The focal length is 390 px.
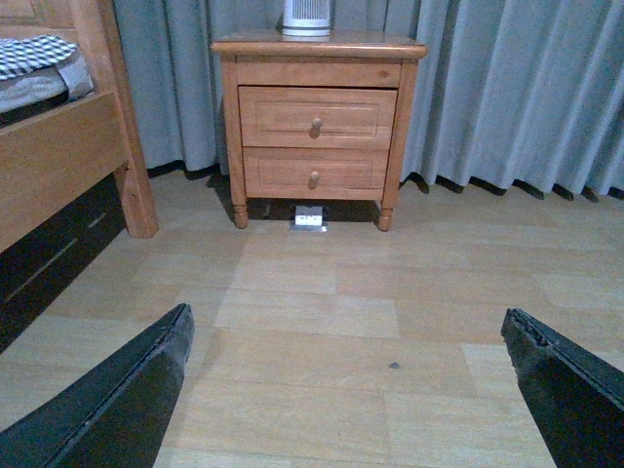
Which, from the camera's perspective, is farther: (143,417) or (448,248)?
(448,248)

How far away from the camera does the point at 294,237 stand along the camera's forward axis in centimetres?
111.8

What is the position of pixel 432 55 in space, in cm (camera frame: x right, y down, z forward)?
(34.0, -51.9, 108.8)

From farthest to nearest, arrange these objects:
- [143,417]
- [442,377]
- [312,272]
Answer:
[312,272]
[442,377]
[143,417]

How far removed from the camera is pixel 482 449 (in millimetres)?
597

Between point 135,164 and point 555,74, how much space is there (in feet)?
3.911

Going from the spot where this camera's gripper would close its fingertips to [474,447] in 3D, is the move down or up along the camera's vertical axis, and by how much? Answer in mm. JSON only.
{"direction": "down", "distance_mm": 301}

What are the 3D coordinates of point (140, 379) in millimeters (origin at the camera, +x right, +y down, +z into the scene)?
(-33, 27, 75)

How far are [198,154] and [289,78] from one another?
20.87 inches

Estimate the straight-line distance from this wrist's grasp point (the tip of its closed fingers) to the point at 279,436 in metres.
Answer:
0.590

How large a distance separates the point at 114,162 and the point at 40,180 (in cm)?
22.6

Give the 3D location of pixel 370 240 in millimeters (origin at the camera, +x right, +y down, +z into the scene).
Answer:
(167, 2, 1114)

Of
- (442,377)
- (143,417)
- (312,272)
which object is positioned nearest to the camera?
(143,417)

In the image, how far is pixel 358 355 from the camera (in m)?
0.753

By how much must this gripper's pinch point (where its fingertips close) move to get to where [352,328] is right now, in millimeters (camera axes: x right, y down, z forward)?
(77, 164, 715)

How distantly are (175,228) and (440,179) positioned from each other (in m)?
0.957

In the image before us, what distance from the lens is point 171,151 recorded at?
1.294 metres

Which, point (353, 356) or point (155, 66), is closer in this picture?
point (353, 356)

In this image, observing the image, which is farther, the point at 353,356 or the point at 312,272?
the point at 312,272

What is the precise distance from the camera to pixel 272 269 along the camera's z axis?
98.9 cm

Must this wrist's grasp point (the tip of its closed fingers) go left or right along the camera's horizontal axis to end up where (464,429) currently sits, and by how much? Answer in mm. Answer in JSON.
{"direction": "right", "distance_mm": 238}

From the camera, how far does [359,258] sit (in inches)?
40.66

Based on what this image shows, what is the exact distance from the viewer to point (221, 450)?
590 mm

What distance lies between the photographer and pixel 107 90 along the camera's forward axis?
852mm

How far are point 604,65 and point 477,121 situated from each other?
0.362 meters

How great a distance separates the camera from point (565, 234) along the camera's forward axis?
45.52 inches

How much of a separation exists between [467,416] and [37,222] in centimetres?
80.4
